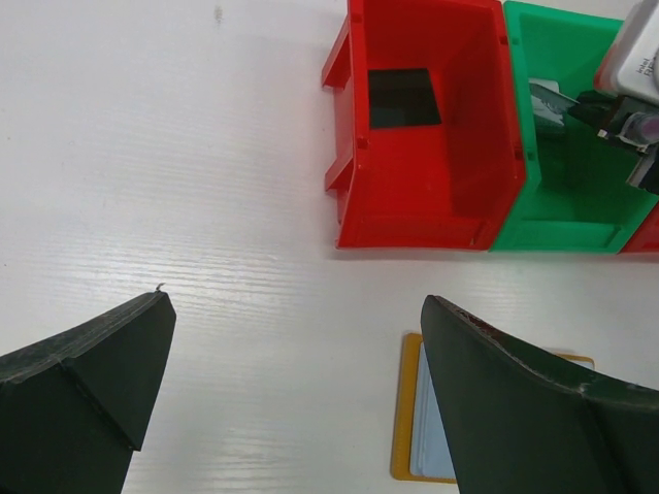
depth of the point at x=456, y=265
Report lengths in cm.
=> 36.3 centimeters
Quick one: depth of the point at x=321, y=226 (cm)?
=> 33.8 centimeters
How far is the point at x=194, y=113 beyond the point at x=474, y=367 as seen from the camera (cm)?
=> 22.7 centimeters
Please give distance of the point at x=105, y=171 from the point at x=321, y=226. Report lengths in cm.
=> 15.7 centimeters
